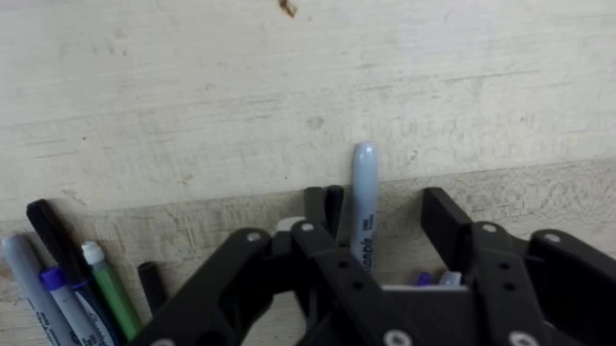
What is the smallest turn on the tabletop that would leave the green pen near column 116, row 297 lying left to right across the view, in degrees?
74 degrees
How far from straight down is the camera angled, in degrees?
19 degrees
